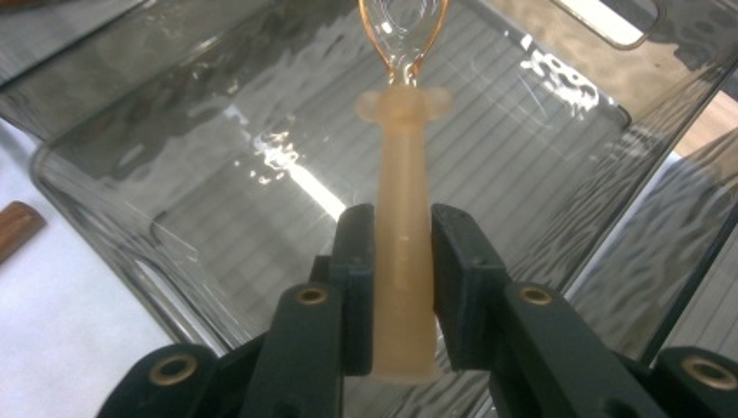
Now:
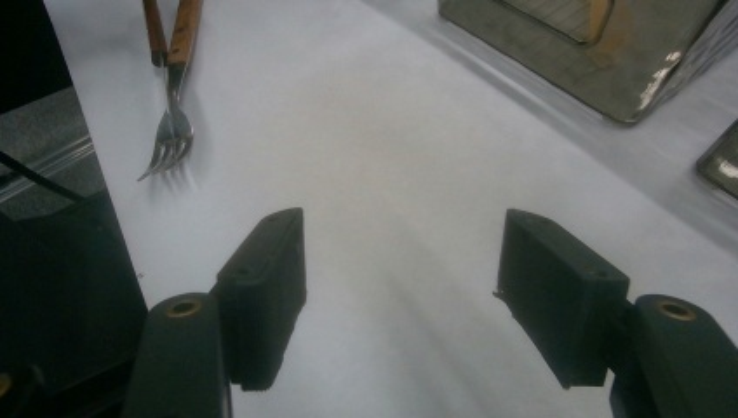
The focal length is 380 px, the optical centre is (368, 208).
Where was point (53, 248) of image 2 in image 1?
out of view
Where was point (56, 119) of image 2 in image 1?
out of view
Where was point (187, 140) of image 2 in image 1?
out of view
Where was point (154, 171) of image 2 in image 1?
out of view
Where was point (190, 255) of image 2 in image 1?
out of view
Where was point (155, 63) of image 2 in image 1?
out of view
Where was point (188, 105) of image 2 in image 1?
out of view
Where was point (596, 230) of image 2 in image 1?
out of view
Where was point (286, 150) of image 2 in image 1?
out of view
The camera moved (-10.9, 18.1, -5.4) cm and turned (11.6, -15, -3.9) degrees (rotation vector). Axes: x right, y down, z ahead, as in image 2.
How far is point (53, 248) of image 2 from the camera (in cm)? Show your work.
In image 1: out of view, so can't triangulate
Estimated depth ≈ 22.2 cm
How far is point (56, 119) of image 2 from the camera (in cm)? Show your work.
In image 1: out of view, so can't triangulate
Estimated depth ≈ 126.2 cm
